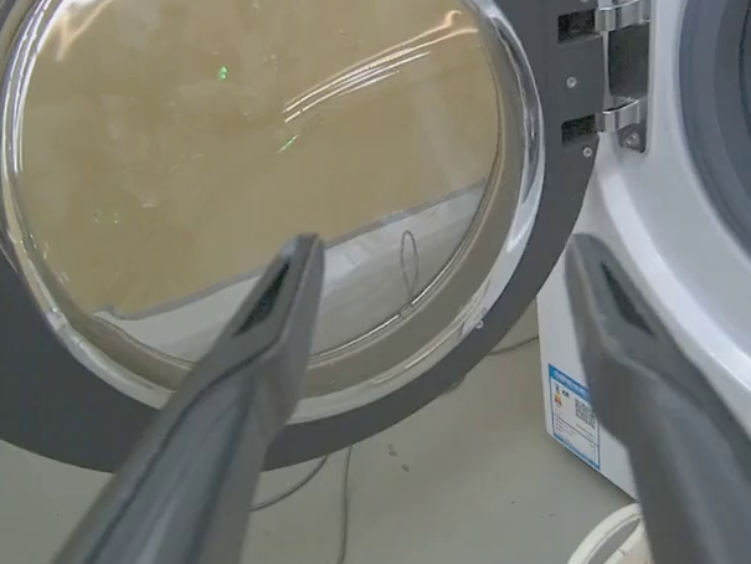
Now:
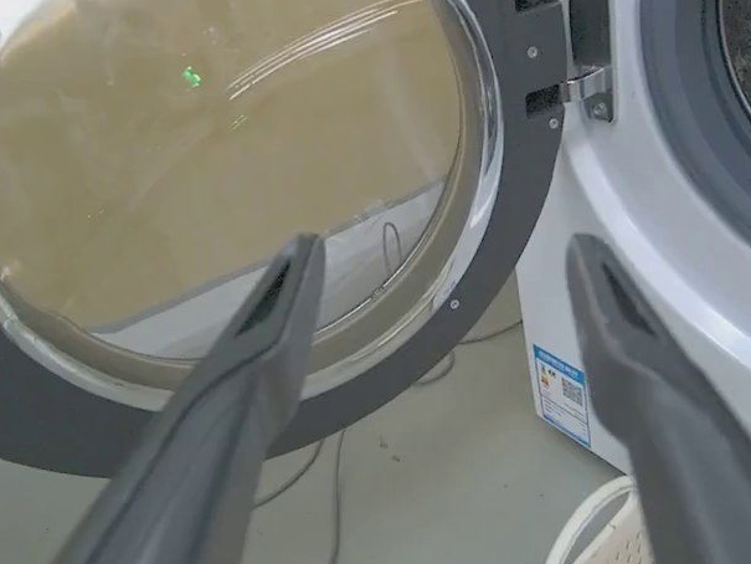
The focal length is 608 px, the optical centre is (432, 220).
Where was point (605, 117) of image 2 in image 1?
[637, 147]
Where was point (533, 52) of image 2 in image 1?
[571, 82]
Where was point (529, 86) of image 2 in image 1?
[566, 115]
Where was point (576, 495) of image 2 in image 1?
[587, 518]
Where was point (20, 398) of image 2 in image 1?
[57, 395]
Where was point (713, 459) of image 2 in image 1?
on the gripper
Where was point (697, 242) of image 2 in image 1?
[722, 277]
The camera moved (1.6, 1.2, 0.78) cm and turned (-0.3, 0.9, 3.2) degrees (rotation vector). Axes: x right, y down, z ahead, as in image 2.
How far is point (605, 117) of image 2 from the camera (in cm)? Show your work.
Match in image 1: (637, 147)
Lens distortion: small
Corrected for the turn = (637, 147) rotated by (0.3, -0.9, -3.2) degrees = (622, 133)
Shift in x = 622 - 605 = 17 px
Pixels from centre = 622 - 432 = 190 px
Depth = (focal length * move right - pixels from centre * move ahead) / shift = (608 * 1.6 - 190 * 0.78) / 17 = (972.8 - 148.2) / 17 = 824.6 / 17 = 48.5 cm
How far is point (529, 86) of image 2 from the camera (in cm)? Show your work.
Match in image 1: (566, 115)
Lens distortion: small
Corrected for the turn = (566, 115) rotated by (0.3, -0.9, -3.2) degrees = (550, 105)
Shift in x = 550 - 529 = 21 px
Pixels from centre = 550 - 432 = 118 px
Depth = (focal length * move right - pixels from centre * move ahead) / shift = (608 * 1.6 - 118 * 0.78) / 21 = (972.8 - 92.04) / 21 = 880.76 / 21 = 41.9 cm
